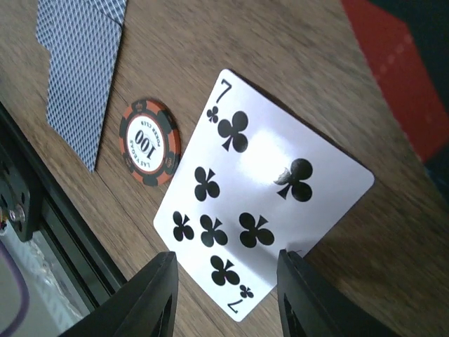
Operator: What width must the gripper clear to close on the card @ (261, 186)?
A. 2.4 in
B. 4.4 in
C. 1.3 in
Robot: A
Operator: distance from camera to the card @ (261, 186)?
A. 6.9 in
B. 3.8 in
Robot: B
